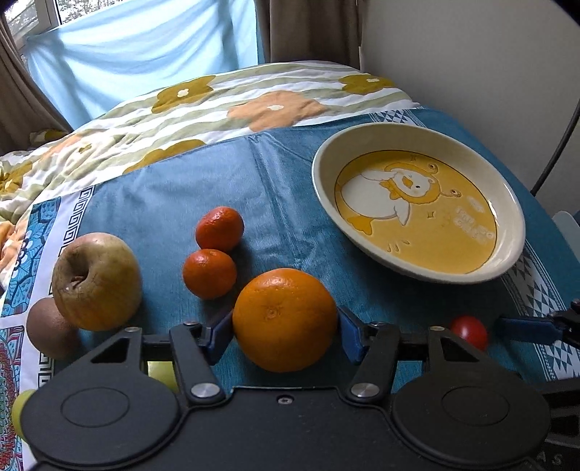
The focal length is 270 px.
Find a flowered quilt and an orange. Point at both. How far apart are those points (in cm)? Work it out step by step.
Flowered quilt: at (156, 126), depth ≈ 78.8 cm
Orange: at (285, 313), depth ≈ 12.3 cm
Gap in the image plane ≈ 64.2 cm
Depth gap = 78.8 − 12.3 = 66.5 cm
Distance = √(gap in the image plane² + depth gap²) = √(64.2² + 66.5²) = 92.4 cm
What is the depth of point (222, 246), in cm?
19.6
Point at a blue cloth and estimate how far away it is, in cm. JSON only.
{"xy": [127, 49], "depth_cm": 94.3}
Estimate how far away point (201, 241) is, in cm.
19.4
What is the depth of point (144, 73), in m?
1.089
